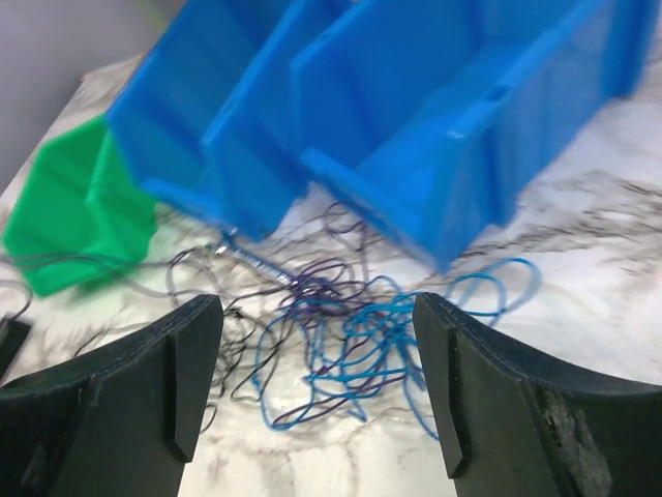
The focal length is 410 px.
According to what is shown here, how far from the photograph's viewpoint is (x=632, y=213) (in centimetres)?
25.0

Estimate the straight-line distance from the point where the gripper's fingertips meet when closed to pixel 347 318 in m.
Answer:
0.146

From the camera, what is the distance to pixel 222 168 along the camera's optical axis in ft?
0.921

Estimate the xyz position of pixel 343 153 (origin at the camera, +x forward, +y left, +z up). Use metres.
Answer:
(0.339, -0.008, 0.081)

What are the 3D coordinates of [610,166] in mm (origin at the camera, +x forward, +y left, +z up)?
(271, -187, 57)

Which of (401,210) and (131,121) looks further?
(131,121)

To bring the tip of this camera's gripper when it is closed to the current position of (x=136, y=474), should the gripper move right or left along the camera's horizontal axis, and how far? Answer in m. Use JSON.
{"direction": "left", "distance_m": 0.036}

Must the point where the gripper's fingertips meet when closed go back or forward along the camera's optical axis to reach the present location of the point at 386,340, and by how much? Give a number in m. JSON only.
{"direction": "forward", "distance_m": 0.122}

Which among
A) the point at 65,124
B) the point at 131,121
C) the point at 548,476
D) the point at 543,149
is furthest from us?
the point at 65,124

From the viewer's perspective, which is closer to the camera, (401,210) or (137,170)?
(401,210)

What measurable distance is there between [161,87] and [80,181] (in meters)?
0.203

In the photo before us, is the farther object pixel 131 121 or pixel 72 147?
pixel 72 147

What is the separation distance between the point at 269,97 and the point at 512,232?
0.196 m

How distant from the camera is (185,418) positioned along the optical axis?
0.112 m

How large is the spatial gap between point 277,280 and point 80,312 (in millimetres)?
233

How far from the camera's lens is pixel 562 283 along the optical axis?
246 mm

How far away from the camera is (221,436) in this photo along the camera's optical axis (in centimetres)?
28.3

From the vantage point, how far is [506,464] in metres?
0.074

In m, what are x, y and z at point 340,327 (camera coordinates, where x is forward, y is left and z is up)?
(0.290, -0.005, -0.055)

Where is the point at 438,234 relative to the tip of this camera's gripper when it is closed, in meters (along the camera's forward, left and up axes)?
(0.073, -0.063, 0.028)

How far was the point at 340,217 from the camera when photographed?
0.341m

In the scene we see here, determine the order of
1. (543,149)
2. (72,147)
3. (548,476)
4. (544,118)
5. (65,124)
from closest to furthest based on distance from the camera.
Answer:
(548,476), (544,118), (543,149), (72,147), (65,124)

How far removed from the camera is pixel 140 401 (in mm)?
86

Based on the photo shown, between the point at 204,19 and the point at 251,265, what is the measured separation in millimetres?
241

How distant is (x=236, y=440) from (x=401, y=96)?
297 millimetres

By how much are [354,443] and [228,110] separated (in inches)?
9.05

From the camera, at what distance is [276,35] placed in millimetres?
288
